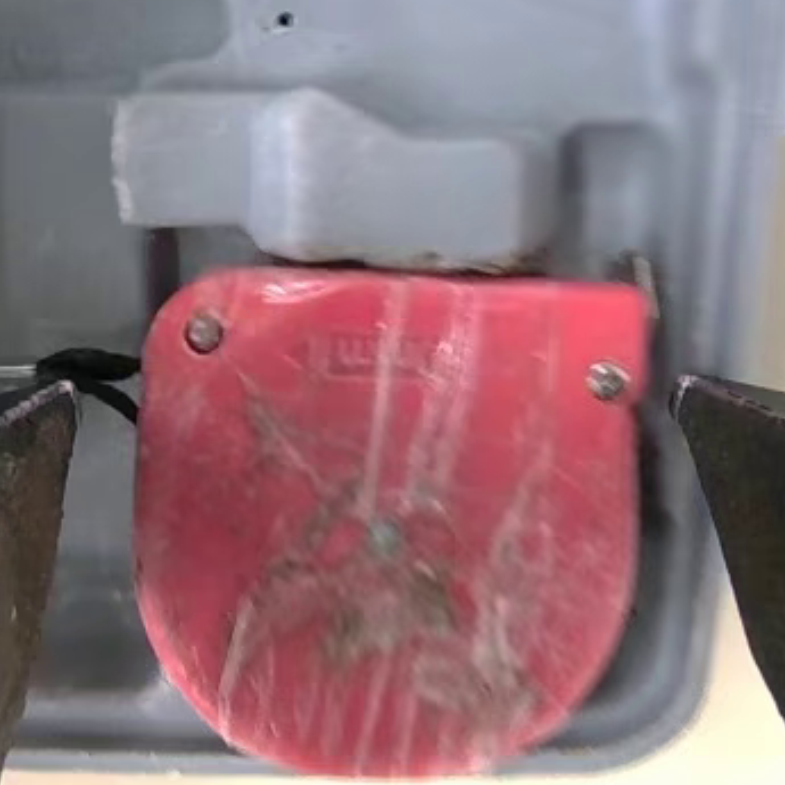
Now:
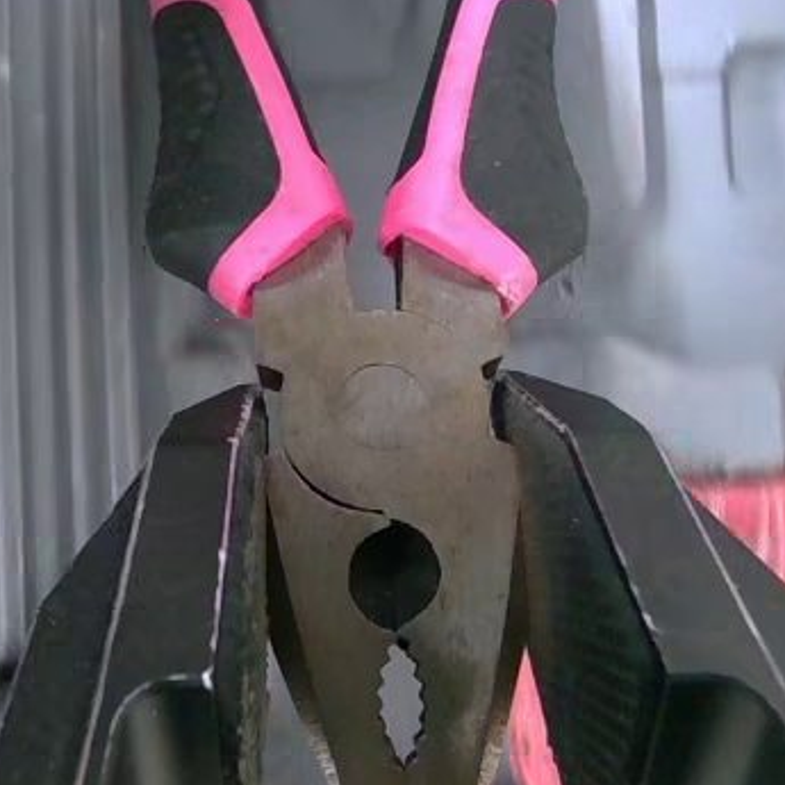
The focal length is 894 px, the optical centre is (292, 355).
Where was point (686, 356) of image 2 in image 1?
[432, 115]
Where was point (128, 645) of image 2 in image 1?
on the gripper
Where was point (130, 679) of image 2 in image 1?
on the gripper
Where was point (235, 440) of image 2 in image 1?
on the gripper
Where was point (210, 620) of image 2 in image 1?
on the gripper
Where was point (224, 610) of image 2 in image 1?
on the gripper
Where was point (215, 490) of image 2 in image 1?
on the gripper
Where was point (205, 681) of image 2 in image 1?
on the gripper
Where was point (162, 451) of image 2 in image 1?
on the gripper
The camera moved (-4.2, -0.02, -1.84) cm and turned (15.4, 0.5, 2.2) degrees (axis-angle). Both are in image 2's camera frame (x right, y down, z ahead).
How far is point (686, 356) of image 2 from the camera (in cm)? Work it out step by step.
In image 1: (432, 115)
Lens distortion: small
Without the rotation = (432, 115) rotated by (-15.4, -0.5, -2.2) degrees = (415, 356)
Shift in x = 415 - 686 = -271 px
Pixels from centre = 415 - 292 = 123 px
Depth = (focal length · move right - pixels from centre · move ahead) / shift = (894 · (-4.2) - 123 · (-1.84)) / (-271) = (-3754.8 - (-226.32)) / (-271) = -3528.48 / (-271) = 13.0 cm
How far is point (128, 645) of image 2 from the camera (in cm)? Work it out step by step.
In image 1: it moves with the camera, so can't triangulate
Depth by eye ≈ 5.9 cm
